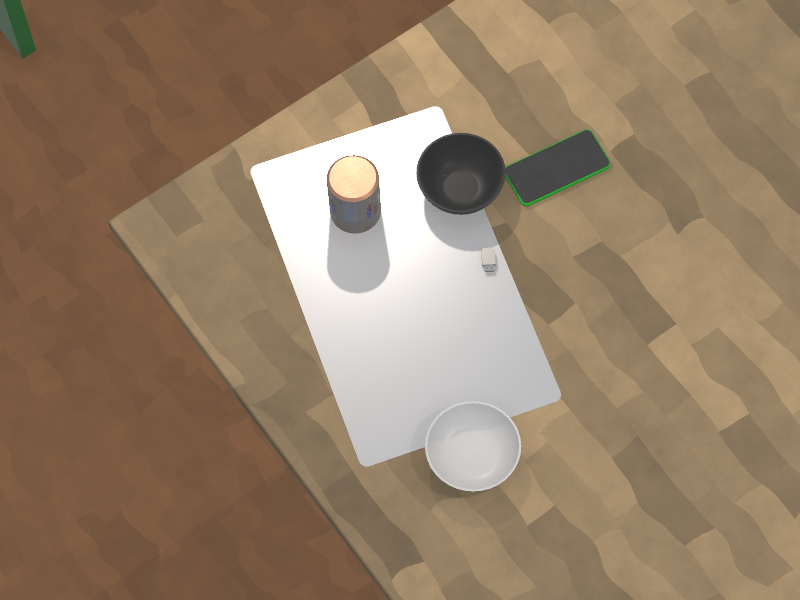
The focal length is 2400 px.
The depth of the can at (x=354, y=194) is 11.1 feet.
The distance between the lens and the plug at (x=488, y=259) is 11.3 feet.
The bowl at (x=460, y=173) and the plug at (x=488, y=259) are 0.5 feet apart.
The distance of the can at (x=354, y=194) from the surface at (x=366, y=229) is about 0.3 feet.
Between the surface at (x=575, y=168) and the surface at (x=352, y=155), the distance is 1.1 feet.
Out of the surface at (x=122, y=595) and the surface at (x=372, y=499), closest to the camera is the surface at (x=372, y=499).
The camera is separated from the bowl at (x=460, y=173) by 11.5 feet.
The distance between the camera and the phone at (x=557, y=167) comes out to 11.5 feet.
